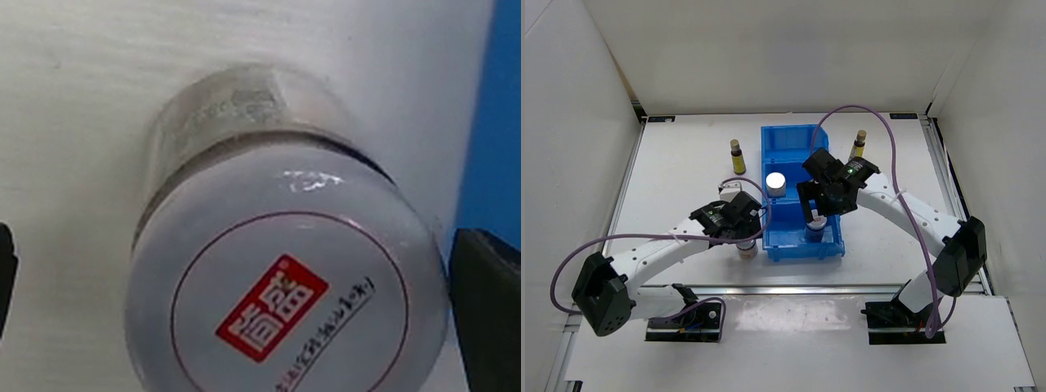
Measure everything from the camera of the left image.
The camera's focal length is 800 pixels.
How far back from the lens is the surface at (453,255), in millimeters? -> 150mm
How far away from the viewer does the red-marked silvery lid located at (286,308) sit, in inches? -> 5.7in
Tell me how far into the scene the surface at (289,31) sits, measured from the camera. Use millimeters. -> 224mm
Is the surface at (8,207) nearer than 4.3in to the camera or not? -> No
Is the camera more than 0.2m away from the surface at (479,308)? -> No
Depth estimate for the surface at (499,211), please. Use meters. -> 0.212m
